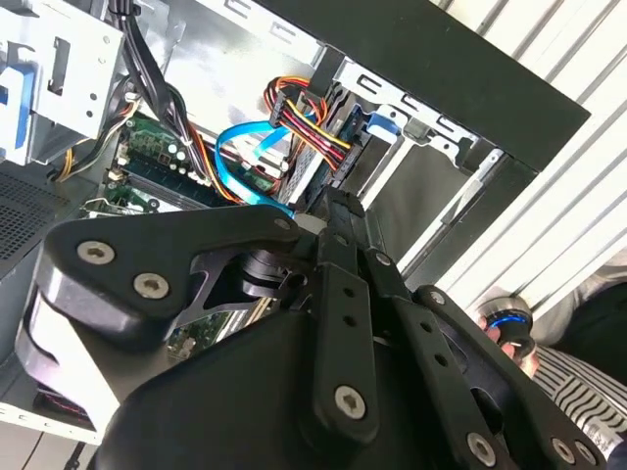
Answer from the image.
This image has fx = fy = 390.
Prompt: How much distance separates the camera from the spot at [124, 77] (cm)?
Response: It's 26.5 centimeters away.

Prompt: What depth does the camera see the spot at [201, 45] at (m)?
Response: Depth: 0.334 meters.

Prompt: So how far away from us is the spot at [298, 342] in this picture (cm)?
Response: Depth: 8.0 centimeters.

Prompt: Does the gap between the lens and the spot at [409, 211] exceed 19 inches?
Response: No.

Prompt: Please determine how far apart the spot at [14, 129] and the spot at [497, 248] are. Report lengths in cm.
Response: Best guess: 45.0 centimeters.

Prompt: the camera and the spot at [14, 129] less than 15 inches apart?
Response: Yes.

